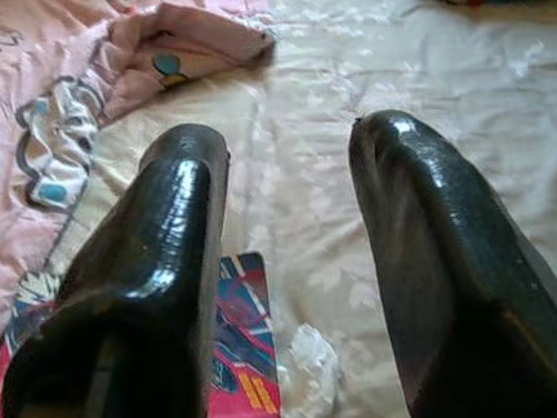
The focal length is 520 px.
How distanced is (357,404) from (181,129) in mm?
339

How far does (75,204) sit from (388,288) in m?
0.49

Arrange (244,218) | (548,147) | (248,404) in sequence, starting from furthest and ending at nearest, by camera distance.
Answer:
(548,147)
(244,218)
(248,404)

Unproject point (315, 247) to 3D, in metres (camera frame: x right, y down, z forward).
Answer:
(0.035, 0.037, 0.499)

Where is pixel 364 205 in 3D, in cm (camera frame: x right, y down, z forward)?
(1.6, -0.1, 9.8)

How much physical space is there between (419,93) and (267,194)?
317 mm

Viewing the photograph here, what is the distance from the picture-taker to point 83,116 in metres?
0.59

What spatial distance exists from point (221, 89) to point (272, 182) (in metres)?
0.23

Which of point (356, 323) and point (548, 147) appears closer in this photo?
point (356, 323)

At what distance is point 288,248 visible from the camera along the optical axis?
49.6 cm

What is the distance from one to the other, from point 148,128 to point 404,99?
0.35 meters

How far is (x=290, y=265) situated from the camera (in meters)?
0.48

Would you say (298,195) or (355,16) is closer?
(298,195)

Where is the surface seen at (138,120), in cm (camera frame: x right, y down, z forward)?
(-18.1, -11.3, 66.5)

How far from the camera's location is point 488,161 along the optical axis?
0.61 metres

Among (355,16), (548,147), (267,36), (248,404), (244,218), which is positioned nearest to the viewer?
(248,404)

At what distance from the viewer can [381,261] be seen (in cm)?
8.7

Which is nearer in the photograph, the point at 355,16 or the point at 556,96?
the point at 556,96

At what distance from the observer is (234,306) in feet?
1.38

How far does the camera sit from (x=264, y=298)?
424 millimetres

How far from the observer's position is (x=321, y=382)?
1.237 feet

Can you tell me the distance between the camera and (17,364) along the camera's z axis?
68 mm

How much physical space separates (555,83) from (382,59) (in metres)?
0.26
